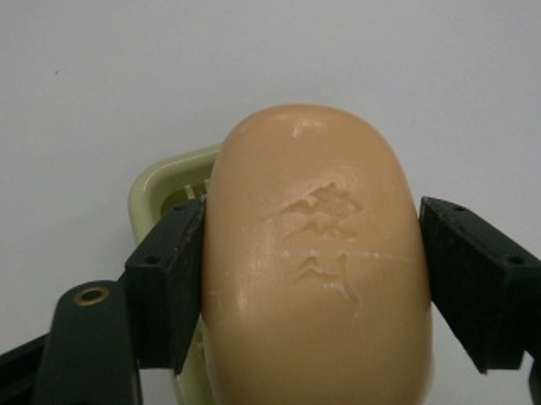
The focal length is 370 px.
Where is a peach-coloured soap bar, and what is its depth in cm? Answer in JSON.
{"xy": [318, 334], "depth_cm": 7.4}
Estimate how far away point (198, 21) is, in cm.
24.5
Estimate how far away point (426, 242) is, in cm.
9.2
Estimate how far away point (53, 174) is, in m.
0.183
